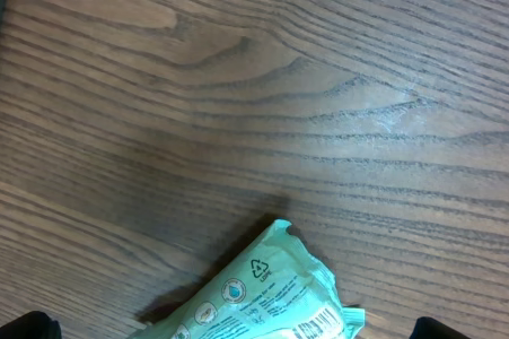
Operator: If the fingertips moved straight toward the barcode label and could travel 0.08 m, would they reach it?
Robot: no
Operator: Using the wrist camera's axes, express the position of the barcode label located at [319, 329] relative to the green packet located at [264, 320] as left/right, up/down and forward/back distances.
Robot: right by 0.030 m, then down by 0.006 m, then forward by 0.004 m
